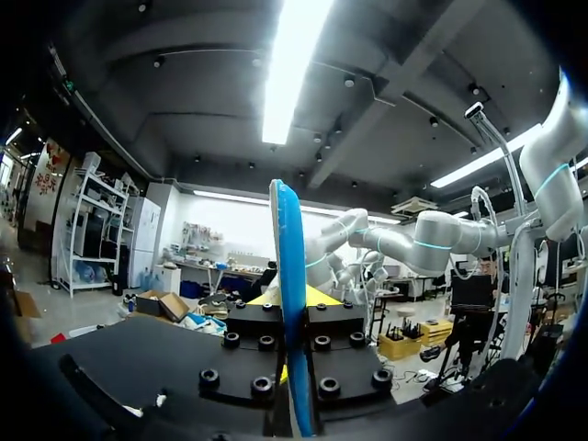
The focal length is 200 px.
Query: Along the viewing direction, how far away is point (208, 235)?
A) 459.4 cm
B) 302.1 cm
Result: A
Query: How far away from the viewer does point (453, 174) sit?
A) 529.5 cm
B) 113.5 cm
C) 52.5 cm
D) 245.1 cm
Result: D
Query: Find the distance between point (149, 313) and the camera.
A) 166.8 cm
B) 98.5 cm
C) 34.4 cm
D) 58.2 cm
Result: B
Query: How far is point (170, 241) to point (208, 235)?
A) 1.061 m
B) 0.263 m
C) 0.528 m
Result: A
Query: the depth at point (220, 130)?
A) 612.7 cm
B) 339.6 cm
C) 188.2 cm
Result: B
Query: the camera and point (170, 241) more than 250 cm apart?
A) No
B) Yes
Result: B
